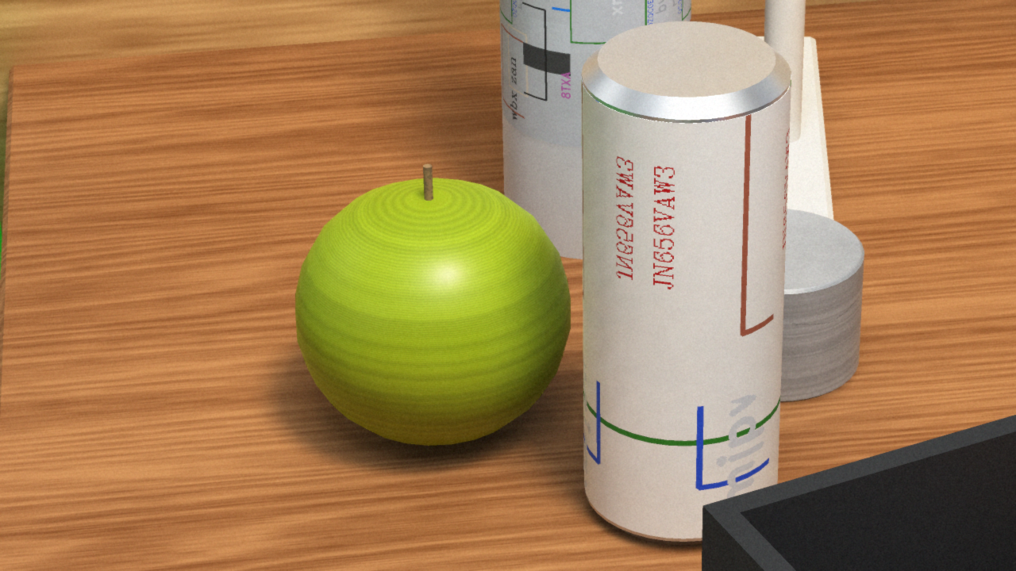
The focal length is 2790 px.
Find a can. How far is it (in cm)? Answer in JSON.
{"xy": [682, 272], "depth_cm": 70.5}
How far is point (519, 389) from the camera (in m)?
0.77
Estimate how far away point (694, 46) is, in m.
0.71
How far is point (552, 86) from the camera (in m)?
0.86
